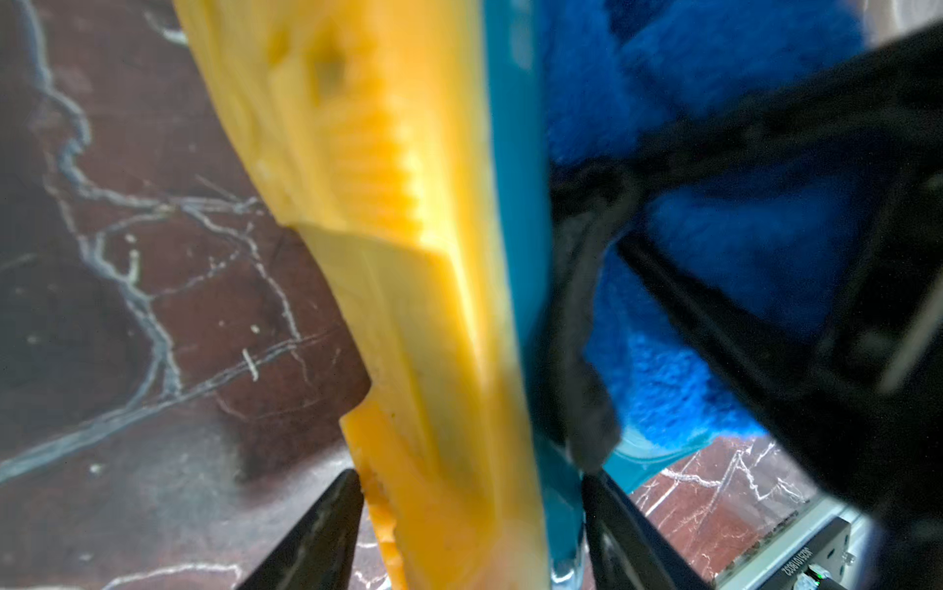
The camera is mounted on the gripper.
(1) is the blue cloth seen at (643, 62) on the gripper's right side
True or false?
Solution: true
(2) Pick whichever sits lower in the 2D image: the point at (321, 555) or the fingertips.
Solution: the point at (321, 555)
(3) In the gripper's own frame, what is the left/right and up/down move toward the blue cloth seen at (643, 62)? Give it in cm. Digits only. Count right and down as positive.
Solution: 3.4, -9.7
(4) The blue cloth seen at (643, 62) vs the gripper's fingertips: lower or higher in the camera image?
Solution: higher
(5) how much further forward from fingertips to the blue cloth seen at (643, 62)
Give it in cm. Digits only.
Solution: 1.4
